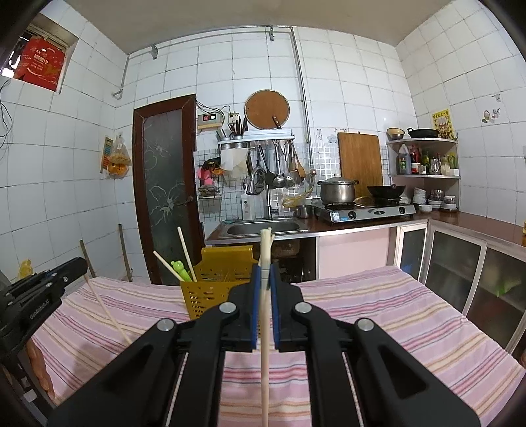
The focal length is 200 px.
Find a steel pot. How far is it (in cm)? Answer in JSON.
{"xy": [337, 189], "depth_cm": 124.6}
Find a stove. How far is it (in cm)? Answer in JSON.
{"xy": [366, 208], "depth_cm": 120.6}
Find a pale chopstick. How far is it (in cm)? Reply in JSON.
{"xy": [178, 275], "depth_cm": 32.8}
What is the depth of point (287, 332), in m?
0.07
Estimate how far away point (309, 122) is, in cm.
155.8
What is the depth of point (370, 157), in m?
1.60
